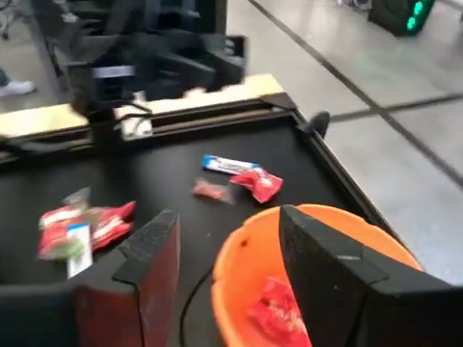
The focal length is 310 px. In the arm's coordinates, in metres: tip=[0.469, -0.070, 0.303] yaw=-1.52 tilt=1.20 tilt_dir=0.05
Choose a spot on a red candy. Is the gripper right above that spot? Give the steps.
Red candy: pixel (281, 308)
Where the gripper would land: below the image
Gap right in the image ~ 0.075 m
Gap up in the image ~ 0.082 m
Image right, in the arm's axes = (cos(yaw), sin(yaw)) = (cos(-1.52), sin(-1.52)) = (0.051, -0.999)
Image up, in the arm's axes = (-sin(yaw), cos(yaw)) = (0.999, 0.051)
Move = gap right * image right + gap up * image up = 0.075 * (0.051, -0.999) + 0.082 * (0.999, 0.051) = (0.086, -0.071) m
New position = tip + move = (0.469, -0.070) + (0.086, -0.071) = (0.555, -0.141) m
Length of the move = sqrt(0.086**2 + (-0.071)**2) = 0.112 m
Lined up (within 0.02 m)? 0.112 >= 0.02, so no
